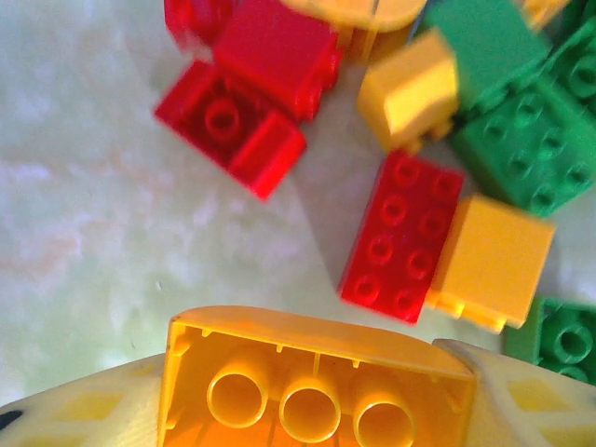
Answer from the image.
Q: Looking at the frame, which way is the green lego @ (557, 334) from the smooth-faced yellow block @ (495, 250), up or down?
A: Down.
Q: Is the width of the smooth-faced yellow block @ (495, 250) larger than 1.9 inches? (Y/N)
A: N.
